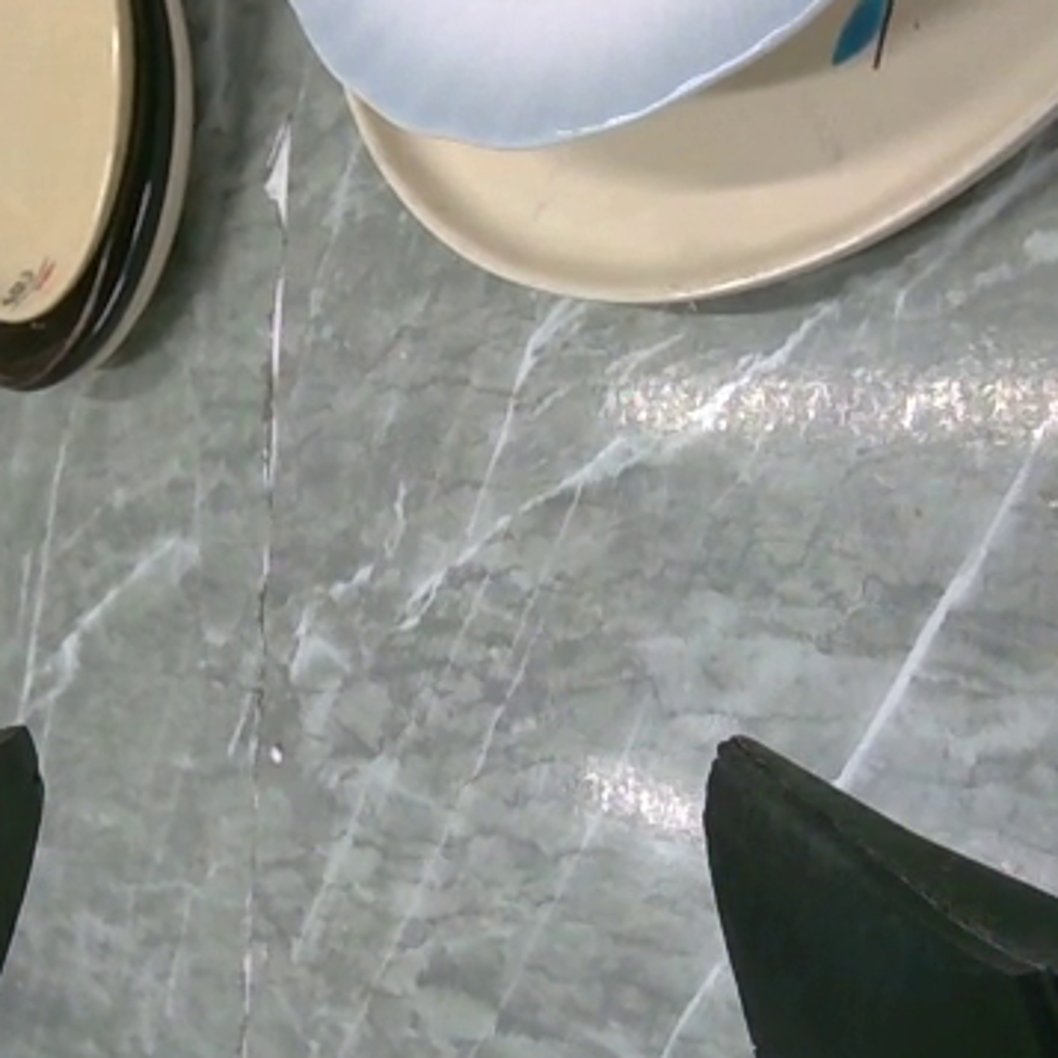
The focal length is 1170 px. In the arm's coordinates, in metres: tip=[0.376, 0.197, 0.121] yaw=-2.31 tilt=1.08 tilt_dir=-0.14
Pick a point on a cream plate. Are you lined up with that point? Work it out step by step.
Cream plate: at (985, 16)
Spot straight below the gripper: (792, 692)
Error right in the picture ~ 0.037 m
Error up in the picture ~ 0.111 m
Picture right, in the arm's axes = (cos(yaw), sin(yaw)) = (cos(-2.31), sin(-2.31)) = (-0.674, -0.739)
Picture up, in the arm's axes = (-sin(yaw), cos(yaw)) = (0.739, -0.674)
Move = error right * picture right + error up * picture up = 0.037 * (-0.674, -0.739) + 0.111 * (0.739, -0.674) = (0.057, -0.102) m
Target = tip + move = (0.376, 0.197) + (0.057, -0.102) = (0.433, 0.095) m
Distance to move = sqrt(0.057**2 + (-0.102)**2) = 0.117 m
Lined up (within 0.02 m)? 0.117 >= 0.02, so no
